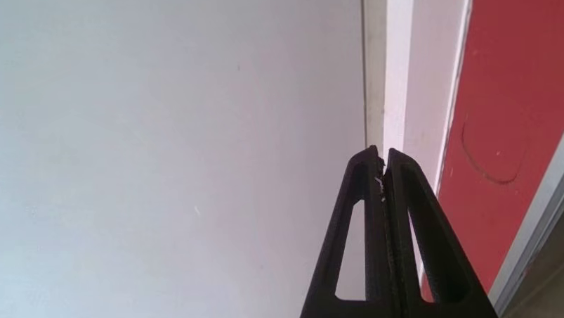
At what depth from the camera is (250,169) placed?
0.53m

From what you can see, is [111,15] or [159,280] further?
[159,280]

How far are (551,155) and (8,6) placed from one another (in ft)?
1.73

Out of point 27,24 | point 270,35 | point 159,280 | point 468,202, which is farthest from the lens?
point 468,202

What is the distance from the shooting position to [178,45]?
15.81 inches

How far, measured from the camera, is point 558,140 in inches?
18.82

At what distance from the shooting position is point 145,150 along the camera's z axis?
0.44 meters

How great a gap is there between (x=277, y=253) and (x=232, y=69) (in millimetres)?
311

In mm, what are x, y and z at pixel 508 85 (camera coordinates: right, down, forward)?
(263, -87, 508)

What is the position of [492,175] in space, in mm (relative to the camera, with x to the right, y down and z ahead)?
(294, 22, 609)

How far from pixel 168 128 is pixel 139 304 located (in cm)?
24.6

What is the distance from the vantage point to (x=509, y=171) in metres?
0.57

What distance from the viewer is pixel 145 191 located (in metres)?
0.47

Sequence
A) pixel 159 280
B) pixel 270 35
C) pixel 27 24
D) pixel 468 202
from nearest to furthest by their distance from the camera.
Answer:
pixel 27 24 < pixel 270 35 < pixel 159 280 < pixel 468 202

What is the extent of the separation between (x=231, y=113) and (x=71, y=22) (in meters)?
0.16

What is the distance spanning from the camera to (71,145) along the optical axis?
0.40 metres

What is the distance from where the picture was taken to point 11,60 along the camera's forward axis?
0.34m

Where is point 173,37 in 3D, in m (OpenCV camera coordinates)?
(-0.088, -0.099, 0.395)

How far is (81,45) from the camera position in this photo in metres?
0.36

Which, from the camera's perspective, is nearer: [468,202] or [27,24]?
[27,24]

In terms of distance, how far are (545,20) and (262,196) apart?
0.36 metres

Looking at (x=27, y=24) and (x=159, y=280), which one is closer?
(x=27, y=24)

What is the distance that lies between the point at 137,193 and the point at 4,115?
0.450 ft
